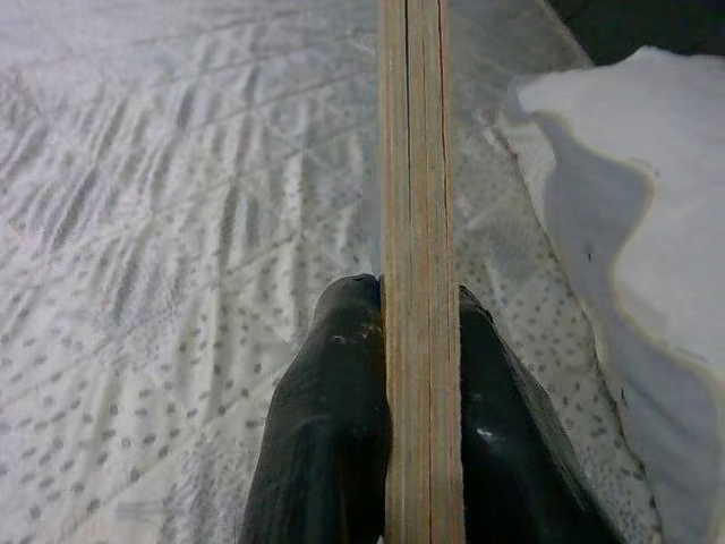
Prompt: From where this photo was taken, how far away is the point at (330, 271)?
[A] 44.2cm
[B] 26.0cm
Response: A

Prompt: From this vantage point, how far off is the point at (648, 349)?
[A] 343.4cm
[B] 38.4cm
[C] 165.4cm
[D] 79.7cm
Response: B

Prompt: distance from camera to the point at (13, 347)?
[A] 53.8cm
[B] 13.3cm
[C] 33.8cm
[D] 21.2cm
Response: C

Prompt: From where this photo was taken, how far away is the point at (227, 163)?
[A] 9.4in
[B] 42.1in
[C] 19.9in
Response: C

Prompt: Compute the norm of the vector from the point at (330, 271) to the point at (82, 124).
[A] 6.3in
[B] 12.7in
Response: B

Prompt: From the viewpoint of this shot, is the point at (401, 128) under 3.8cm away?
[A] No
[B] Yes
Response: A

